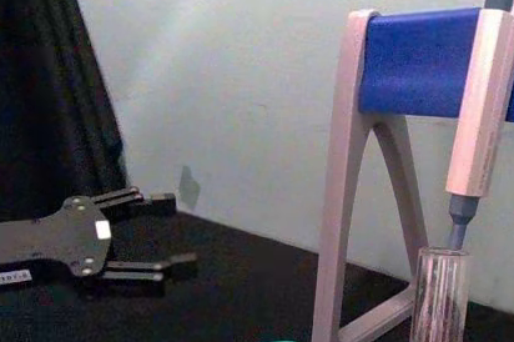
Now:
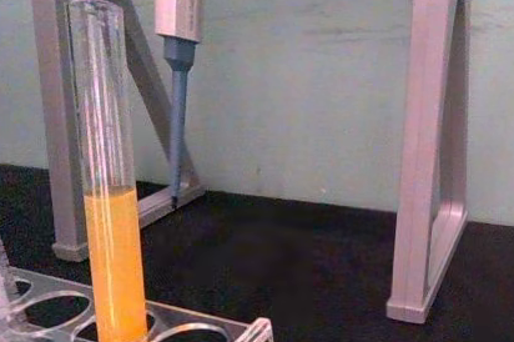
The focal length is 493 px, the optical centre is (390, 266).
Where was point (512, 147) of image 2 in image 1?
out of view
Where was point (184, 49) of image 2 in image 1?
[468, 205]
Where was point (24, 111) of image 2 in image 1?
[289, 195]
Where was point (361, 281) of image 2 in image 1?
out of view
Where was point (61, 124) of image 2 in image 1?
[334, 245]
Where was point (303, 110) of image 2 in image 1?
out of view
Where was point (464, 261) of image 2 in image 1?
out of view
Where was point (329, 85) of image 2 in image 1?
out of view
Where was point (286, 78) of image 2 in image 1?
out of view
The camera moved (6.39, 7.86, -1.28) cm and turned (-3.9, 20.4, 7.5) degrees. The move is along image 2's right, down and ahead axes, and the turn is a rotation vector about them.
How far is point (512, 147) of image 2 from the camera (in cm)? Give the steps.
In image 1: out of view, so can't triangulate
Estimated depth ≈ 42.4 cm
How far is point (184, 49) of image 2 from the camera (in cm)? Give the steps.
In image 1: (468, 205)
Lens distortion: small
Without the rotation = (468, 205) rotated by (3.9, -20.4, -7.5) degrees = (280, 171)
Parallax in y = 171 − 49 = 122 px
Pixels from centre = 171 − 266 = -95 px
Depth = (focal length × move down − pixels from centre × move ahead) ÷ parallax = (493 × 7.86 − (-95) × (-1.28)) ÷ 122 = (3874.98 − 121.6) ÷ 122 = 3753.38 ÷ 122 = 30.8 cm
